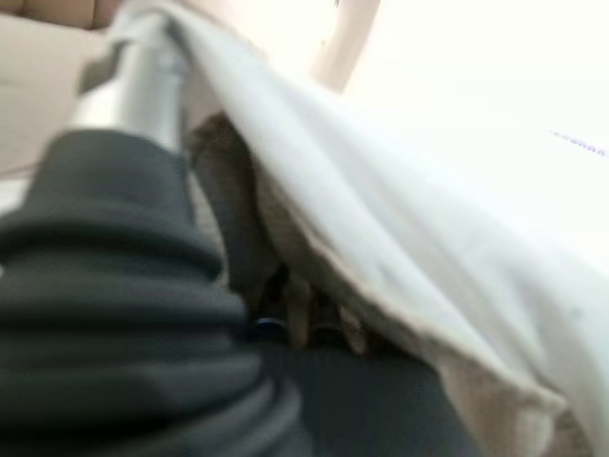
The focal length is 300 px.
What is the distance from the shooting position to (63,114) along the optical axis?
1.907ft

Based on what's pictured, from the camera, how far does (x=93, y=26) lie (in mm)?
908

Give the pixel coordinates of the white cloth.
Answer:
(400,219)
